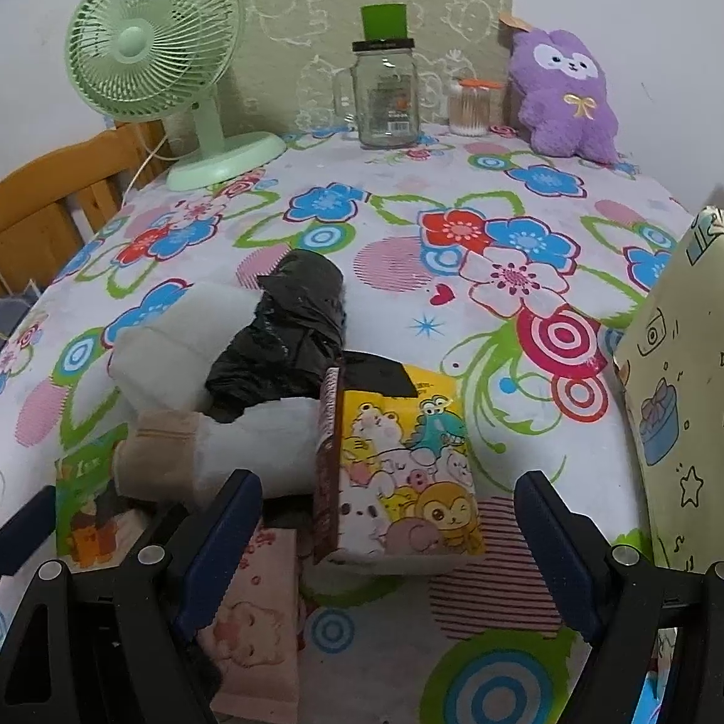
How wide is the yellow cartoon-print fabric box located at <395, 505> where the fingers would close on it, in mm? Roughly is fine. Tell me briefly.
Answer: 49mm or so.
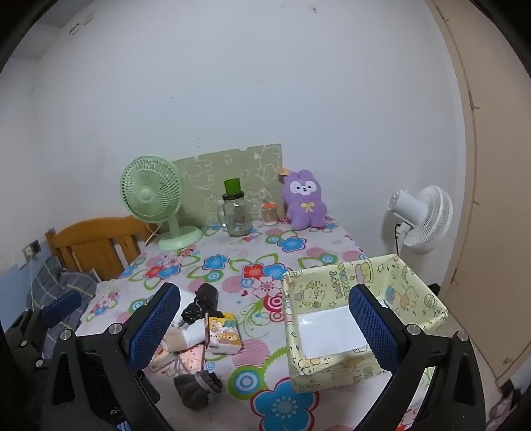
How wide is the purple plush bunny where the fingers would close on it, in mm? Roughly is fine. Tell me briefly.
Answer: 117mm or so.
